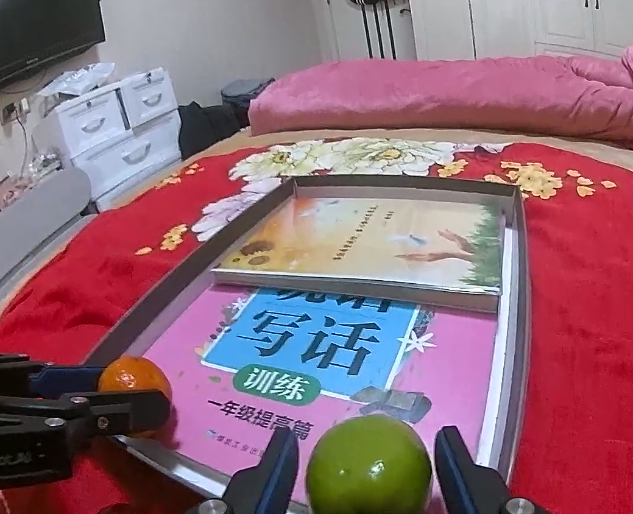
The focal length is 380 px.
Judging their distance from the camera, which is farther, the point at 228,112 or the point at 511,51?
the point at 511,51

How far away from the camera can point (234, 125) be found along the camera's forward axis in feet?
5.603

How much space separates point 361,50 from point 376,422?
3547 mm

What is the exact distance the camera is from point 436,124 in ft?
2.102

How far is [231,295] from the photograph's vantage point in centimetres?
26.8

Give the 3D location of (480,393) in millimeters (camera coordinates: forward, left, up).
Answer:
(153, -76, -62)

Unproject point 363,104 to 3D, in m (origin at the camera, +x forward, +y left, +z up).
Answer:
(0.699, -0.082, 0.308)

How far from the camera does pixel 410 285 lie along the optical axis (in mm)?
215

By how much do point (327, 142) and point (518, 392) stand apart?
481 millimetres

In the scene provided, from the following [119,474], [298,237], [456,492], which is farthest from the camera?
[298,237]

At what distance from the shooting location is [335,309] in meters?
0.226

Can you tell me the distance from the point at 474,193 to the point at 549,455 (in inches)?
9.66

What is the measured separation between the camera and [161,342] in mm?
236

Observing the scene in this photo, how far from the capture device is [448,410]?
0.490 ft

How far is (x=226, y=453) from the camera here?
0.498 feet

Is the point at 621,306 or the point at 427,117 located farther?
the point at 427,117

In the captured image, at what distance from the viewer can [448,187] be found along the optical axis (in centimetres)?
32.2

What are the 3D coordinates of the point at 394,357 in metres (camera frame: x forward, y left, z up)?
(0.184, -0.040, -0.051)

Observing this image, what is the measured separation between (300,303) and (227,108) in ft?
5.539

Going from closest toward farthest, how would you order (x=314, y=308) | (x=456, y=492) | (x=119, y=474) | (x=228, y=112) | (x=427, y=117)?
(x=456, y=492), (x=119, y=474), (x=314, y=308), (x=427, y=117), (x=228, y=112)

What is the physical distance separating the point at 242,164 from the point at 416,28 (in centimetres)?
235.5

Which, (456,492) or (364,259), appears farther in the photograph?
(364,259)

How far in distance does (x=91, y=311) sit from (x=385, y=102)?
23.86 inches
